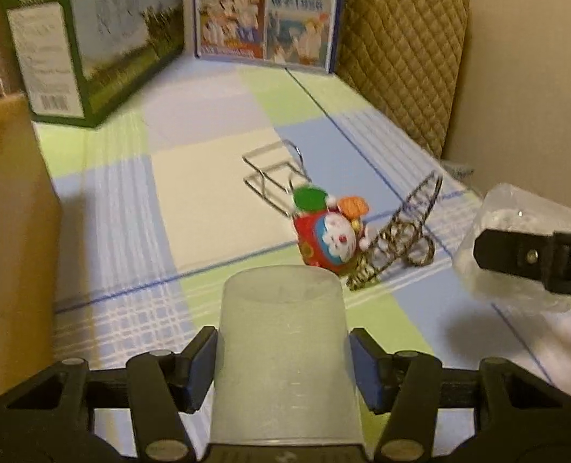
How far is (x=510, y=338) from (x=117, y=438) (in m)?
0.292

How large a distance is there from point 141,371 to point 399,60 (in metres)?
0.795

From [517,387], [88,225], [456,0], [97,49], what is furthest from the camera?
[456,0]

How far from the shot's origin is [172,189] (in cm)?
37.8

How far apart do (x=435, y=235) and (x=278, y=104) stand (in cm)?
26.8

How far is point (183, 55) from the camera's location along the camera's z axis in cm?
61.5

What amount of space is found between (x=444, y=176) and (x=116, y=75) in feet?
1.375

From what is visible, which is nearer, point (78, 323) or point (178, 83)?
point (78, 323)

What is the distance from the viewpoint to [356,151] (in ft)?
1.444

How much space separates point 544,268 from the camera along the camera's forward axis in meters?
0.121

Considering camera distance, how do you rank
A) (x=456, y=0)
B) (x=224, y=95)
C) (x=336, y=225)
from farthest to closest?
1. (x=456, y=0)
2. (x=224, y=95)
3. (x=336, y=225)

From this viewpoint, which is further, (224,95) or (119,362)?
(224,95)

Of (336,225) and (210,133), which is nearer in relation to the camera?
(336,225)

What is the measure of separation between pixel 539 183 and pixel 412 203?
23.47 inches

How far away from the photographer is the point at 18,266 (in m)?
0.216

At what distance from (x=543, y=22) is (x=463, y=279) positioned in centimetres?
76.6

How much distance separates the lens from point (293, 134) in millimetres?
454

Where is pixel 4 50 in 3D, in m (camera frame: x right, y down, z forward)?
(-0.982, -0.638, 1.049)

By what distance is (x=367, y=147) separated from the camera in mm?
446

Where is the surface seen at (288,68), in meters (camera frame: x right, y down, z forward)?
(0.005, -0.252, 0.584)

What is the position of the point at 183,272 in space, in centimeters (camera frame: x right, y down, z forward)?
(-8.1, 3.2, 31.0)

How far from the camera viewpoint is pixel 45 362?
0.227 metres

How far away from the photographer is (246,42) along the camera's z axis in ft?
1.862
